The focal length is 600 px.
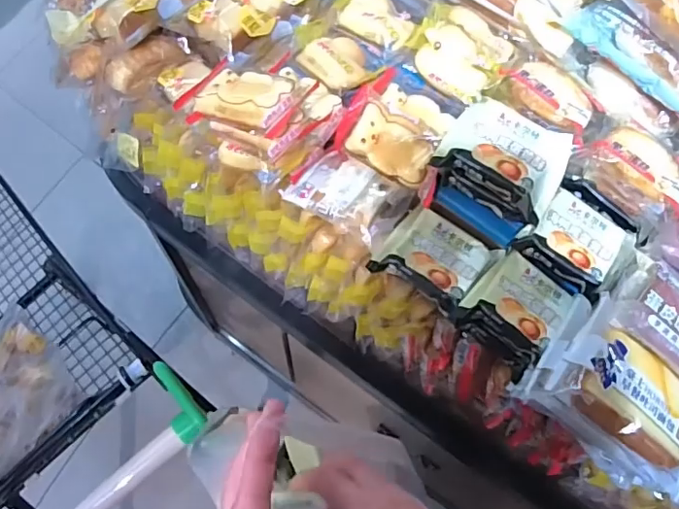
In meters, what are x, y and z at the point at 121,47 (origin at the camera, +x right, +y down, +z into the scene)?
(-0.220, -0.215, 0.547)

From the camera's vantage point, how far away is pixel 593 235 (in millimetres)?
481

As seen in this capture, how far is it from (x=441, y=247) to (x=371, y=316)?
106 mm

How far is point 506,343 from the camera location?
19.17 inches

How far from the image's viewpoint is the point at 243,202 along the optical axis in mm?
544

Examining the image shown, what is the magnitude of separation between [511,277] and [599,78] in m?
0.21

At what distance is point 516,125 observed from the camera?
47.9 centimetres

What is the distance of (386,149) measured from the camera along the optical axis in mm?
515

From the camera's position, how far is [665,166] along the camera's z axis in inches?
17.04

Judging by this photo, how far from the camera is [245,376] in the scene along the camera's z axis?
1428 millimetres

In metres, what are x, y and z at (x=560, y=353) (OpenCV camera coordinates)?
(0.166, 0.071, 0.421)

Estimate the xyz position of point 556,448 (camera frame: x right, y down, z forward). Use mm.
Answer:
(205, 180, 515)

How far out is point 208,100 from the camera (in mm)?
476

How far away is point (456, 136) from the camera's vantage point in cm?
48.1
